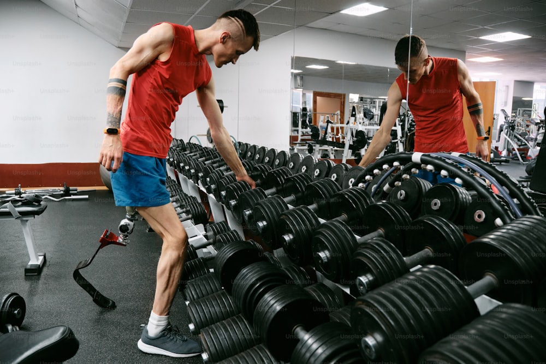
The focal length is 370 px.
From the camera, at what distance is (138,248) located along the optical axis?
3.39m

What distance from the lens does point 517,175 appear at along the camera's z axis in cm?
241

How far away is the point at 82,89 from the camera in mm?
5898

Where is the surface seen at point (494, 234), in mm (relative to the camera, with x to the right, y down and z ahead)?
(649, 154, 1082)

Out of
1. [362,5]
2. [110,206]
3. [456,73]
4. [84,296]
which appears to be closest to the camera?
[456,73]

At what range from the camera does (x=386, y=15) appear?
2627 mm

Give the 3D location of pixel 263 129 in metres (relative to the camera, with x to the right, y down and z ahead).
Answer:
(-0.14, -0.80, 5.55)

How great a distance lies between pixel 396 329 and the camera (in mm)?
879

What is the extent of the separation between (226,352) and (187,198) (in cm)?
224

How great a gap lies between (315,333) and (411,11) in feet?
6.79

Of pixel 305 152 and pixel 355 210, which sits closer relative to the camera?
pixel 355 210

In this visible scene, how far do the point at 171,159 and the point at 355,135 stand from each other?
2.77 meters

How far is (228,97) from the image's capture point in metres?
5.59

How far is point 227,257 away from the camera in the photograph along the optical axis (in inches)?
69.4

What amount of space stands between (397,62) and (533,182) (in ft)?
3.41

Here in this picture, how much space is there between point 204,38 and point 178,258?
1030 mm

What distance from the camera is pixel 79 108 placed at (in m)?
5.93

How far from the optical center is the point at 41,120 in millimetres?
5766

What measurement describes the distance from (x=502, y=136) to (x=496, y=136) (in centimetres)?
7

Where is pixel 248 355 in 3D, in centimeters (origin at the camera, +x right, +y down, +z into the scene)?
(-10, 69, 146)

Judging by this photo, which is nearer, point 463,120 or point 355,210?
point 355,210

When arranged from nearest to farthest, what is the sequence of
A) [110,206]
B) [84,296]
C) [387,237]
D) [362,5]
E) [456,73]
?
[387,237], [456,73], [84,296], [362,5], [110,206]

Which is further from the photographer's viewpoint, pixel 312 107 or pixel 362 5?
pixel 312 107
